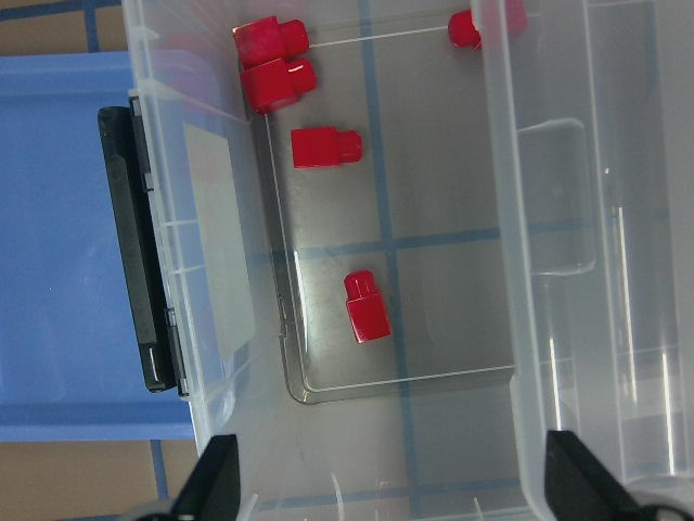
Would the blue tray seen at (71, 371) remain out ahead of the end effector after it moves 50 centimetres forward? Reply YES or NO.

NO

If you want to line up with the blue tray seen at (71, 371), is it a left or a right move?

Left

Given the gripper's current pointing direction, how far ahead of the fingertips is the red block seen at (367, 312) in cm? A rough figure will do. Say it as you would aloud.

Twenty-six centimetres

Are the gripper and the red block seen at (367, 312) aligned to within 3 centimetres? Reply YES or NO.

YES

